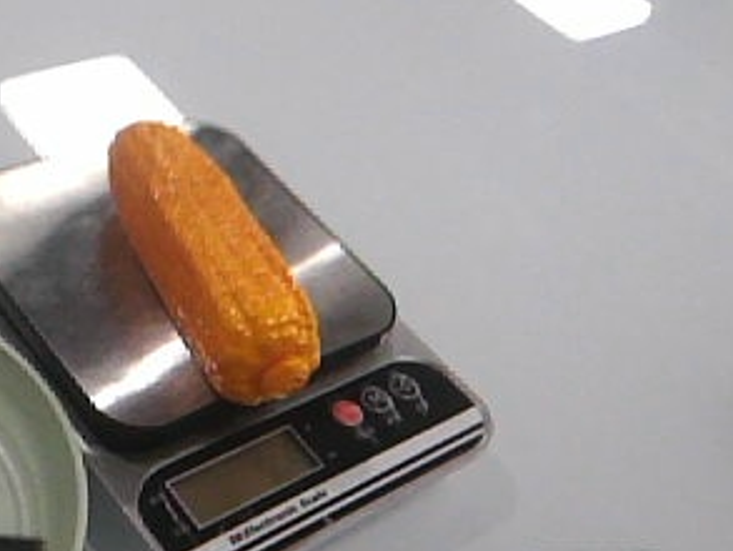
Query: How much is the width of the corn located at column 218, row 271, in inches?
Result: Approximately 1.7 inches.
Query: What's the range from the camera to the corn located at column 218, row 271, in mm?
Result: Maybe 417 millimetres.
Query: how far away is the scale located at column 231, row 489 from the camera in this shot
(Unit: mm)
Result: I'd say 418 millimetres.
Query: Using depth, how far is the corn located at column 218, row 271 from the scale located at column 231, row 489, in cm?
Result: approx 7.4 centimetres
